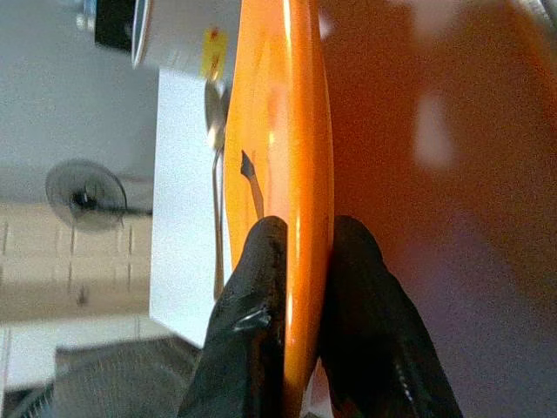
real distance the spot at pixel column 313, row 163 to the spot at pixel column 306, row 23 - 2.7 cm.
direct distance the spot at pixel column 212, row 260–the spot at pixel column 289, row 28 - 27.5 cm.
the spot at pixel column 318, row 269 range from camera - 6.3 cm.
